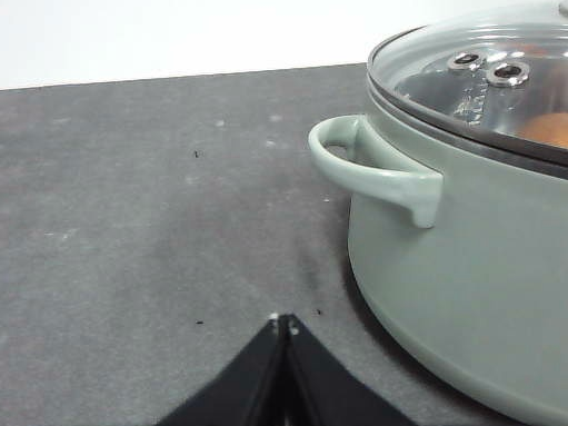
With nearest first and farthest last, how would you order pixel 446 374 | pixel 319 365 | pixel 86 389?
pixel 319 365 → pixel 446 374 → pixel 86 389

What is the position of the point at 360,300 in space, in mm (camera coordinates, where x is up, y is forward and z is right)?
(-56, 318, 49)

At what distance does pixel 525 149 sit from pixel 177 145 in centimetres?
41.5

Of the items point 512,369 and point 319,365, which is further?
point 512,369

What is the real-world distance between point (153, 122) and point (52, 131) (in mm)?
112

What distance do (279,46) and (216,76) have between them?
0.104 metres

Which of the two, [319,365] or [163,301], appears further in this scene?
[163,301]

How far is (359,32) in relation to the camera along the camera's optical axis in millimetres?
763

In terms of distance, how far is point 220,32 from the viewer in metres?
0.731

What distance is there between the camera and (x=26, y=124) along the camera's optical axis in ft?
1.967

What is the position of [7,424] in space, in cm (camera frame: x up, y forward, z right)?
(-10.5, 24.8, -13.7)

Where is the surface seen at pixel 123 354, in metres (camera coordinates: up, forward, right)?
(-0.080, 0.285, -0.091)

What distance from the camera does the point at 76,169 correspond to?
1.611 ft

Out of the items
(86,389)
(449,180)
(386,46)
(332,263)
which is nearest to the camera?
(449,180)

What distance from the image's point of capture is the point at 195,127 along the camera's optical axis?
1.890 ft

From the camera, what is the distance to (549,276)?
178 mm

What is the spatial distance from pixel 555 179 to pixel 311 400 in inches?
4.85

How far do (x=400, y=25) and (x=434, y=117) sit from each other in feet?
2.076

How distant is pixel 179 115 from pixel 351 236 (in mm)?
380

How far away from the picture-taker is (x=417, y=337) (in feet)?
0.776

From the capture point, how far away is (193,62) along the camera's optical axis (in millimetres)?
745

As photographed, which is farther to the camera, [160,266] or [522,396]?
[160,266]

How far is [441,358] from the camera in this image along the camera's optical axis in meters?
0.226
